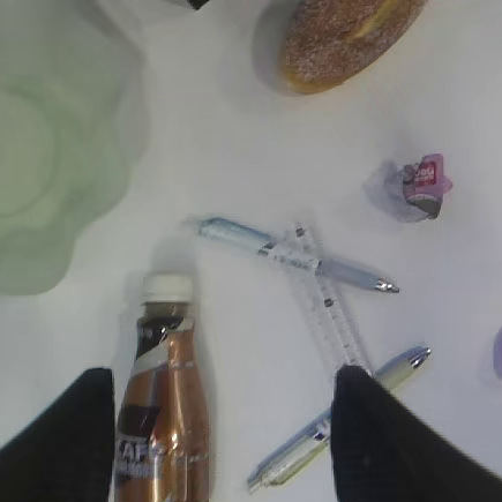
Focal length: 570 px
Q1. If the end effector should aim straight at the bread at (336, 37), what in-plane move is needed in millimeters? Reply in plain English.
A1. The alignment correction needed for the bread at (336, 37) in the tool frame is 69 mm to the right and 73 mm up.

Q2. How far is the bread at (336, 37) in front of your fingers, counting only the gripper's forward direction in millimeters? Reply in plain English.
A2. Measured along the approach axis, the fingertips are short of the bread at (336, 37) by 264 mm.

